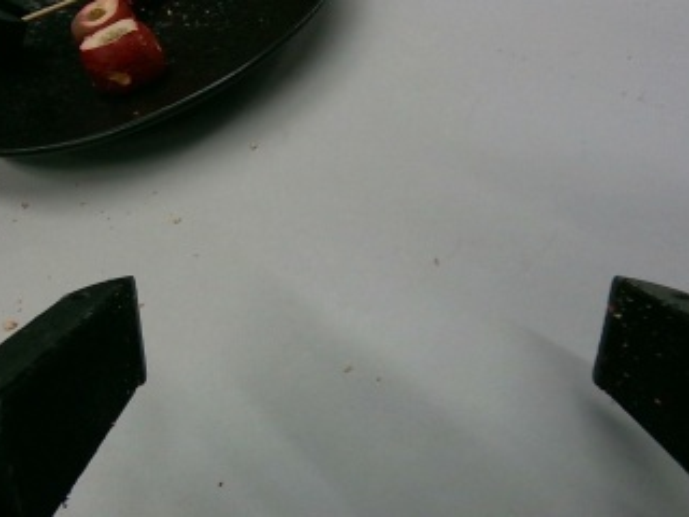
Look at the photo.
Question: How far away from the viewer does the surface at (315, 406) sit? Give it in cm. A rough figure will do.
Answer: 11

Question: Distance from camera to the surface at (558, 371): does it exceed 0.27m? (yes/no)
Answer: No.

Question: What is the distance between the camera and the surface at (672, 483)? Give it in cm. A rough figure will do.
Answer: 9

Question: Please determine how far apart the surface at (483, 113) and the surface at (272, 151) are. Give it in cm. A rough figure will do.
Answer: 7

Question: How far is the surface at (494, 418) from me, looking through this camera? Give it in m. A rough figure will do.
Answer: 0.10

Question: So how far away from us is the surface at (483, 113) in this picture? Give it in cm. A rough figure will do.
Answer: 16

